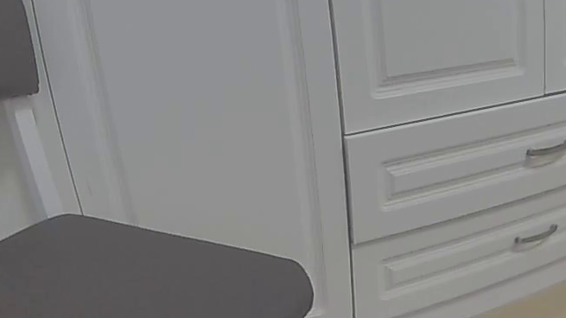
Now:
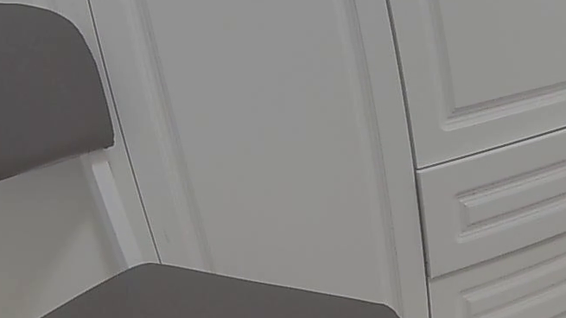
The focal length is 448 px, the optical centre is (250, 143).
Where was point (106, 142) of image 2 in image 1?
[31, 88]
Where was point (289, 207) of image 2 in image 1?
[214, 165]
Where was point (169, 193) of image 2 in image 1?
[94, 144]
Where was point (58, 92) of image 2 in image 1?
out of view
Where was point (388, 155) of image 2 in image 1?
[316, 119]
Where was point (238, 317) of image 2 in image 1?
[147, 266]
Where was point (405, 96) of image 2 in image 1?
[337, 61]
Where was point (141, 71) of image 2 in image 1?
[71, 18]
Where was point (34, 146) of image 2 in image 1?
out of view
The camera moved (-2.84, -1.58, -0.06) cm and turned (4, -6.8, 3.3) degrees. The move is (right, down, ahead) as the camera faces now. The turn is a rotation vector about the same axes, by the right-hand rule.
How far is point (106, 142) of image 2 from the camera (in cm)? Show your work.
In image 1: (31, 88)
Lens distortion: too large to triangulate
Depth by eye ≈ 56.6 cm
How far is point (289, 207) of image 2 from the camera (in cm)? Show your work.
In image 1: (214, 165)
Lens distortion: small
Corrected for the turn = (214, 165) rotated by (-4, 6.8, -3.3) degrees = (269, 197)
Parallax in x = 269 − 289 = -20 px
Pixels from centre = 269 − 250 = 19 px
Depth = (focal length × move right − pixels from centre × move ahead) ÷ parallax = (448 × (-2.84) − 19 × (-0.06)) ÷ (-20) = (-1272.32 − (-1.14)) ÷ (-20) = -1271.18 ÷ (-20) = 63.6 cm
